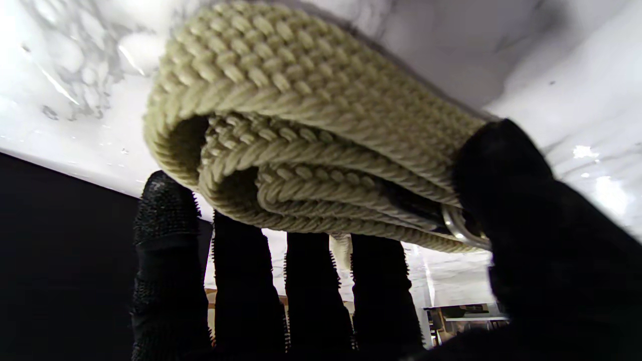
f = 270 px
Is it more than 20 cm from the camera to the spot at (396,171)? (Y/N)
=> N
Find out if the spot at (64,287) is farther than 5.6 cm from the camera
(Y/N)
=> Y
Estimate the camera's range to the spot at (272,126). Answer in a sentence.
=> The camera is separated from the spot at (272,126) by 7 cm.
Looking at this photo, what's the depth of the spot at (105,70)? Answer in a sentence.
=> Judging by eye, the spot at (105,70) is 9 cm from the camera.
whats closer to the camera the spot at (44,38) or the spot at (83,149)
Answer in a sentence.
=> Between the spot at (44,38) and the spot at (83,149), the one more in the foreground is the spot at (44,38).
What's the length of the vector from the spot at (64,287) to the spot at (44,38)? Answer in a sentence.
=> Measured point to point, the spot at (64,287) and the spot at (44,38) are 12 cm apart.
What's the camera depth reading for the spot at (400,228)? Tell me briefly.
=> The depth of the spot at (400,228) is 10 cm.
